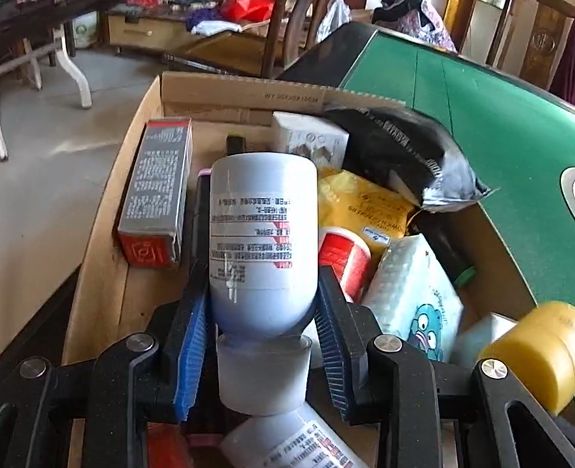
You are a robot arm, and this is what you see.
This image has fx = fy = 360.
Does the spot at [548, 86] lie beyond 90 inches of the camera?
Answer:
no
need distance the spot at [510, 288] to the spot at [320, 139]
Answer in inches. Just the number.
Answer:
5.7
How far does the spot at [510, 288] lie from the point of view of this shot? Answer in inches. Just the number.
Answer:
6.9
